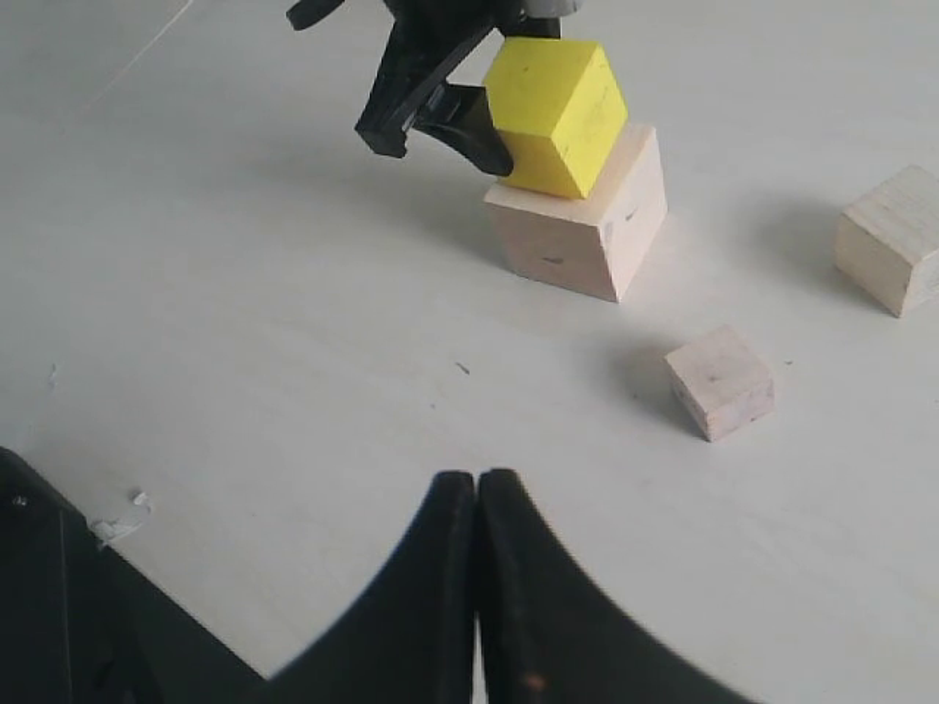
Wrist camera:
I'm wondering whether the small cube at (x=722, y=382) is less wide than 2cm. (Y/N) N.
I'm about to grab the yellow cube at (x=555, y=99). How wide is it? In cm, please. Probably around 8.0cm.
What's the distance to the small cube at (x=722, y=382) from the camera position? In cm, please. Maybe 37.8cm.
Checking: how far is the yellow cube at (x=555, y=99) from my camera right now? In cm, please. Estimated at 38.2cm.
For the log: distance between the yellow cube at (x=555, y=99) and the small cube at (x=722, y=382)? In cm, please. It comes to 17.2cm.
